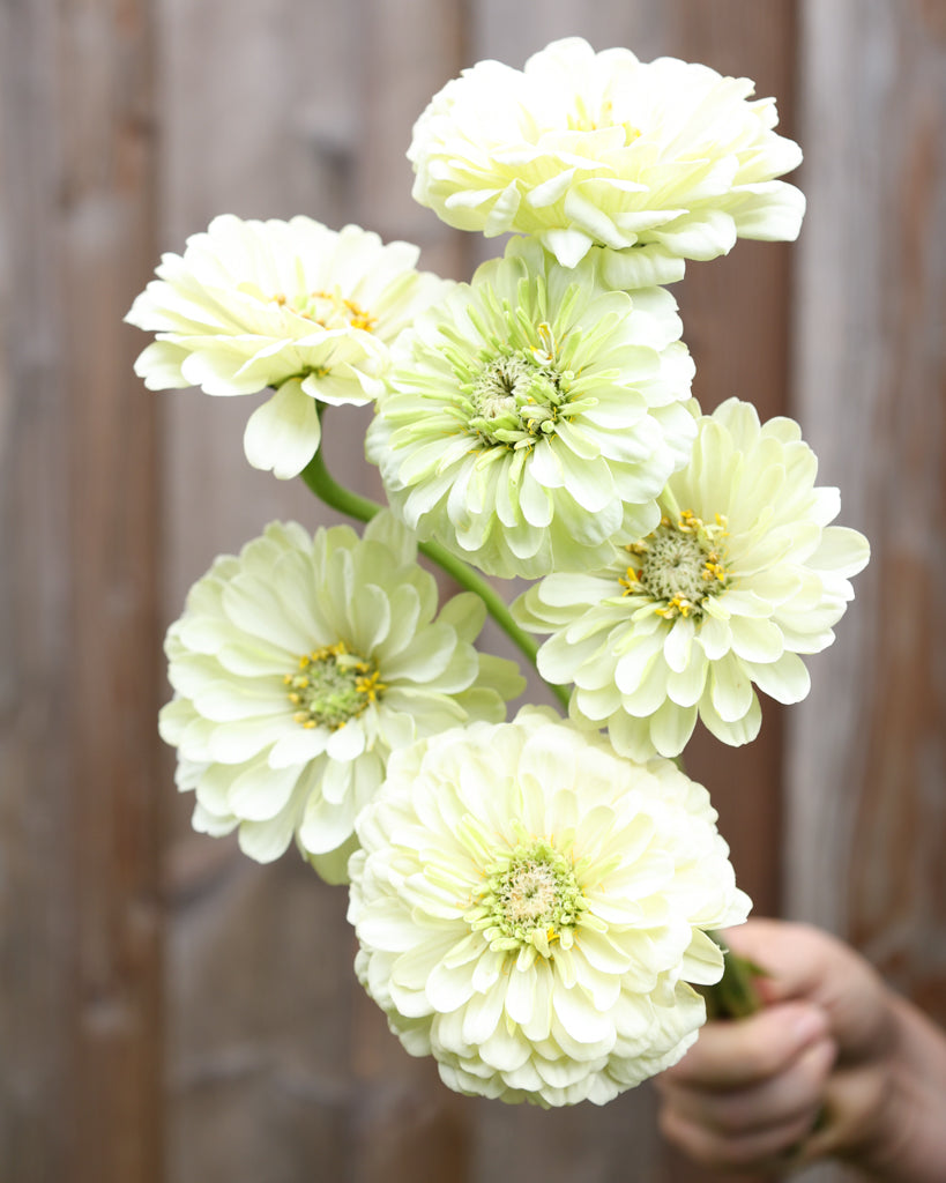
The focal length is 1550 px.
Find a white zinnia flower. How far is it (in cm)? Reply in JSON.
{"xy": [541, 909], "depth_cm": 37.8}
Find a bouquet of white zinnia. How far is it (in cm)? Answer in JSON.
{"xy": [526, 485], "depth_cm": 36.6}
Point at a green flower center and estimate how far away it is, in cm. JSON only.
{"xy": [529, 899], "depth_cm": 37.9}
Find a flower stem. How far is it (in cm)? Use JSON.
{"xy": [432, 552], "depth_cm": 42.6}
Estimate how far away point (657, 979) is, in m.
0.37
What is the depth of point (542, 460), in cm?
36.7
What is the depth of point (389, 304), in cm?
42.8
